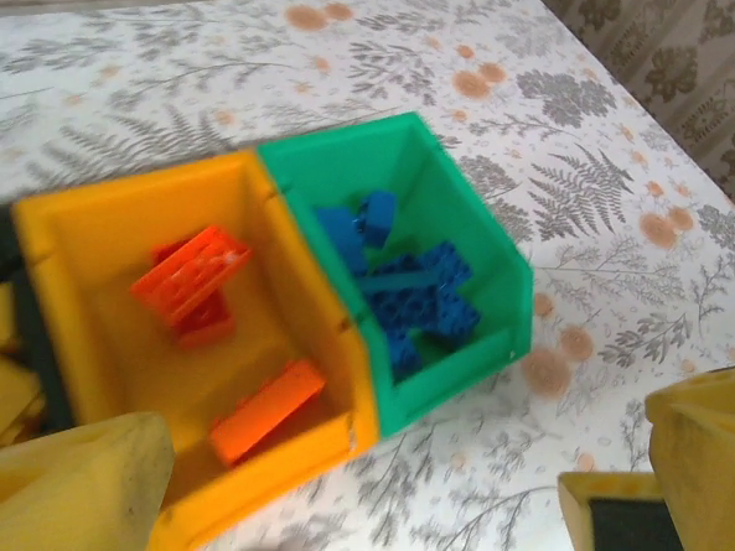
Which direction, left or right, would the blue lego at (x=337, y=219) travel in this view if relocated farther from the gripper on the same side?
Left.
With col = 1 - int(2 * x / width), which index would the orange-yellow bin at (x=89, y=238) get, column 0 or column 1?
Column 1.
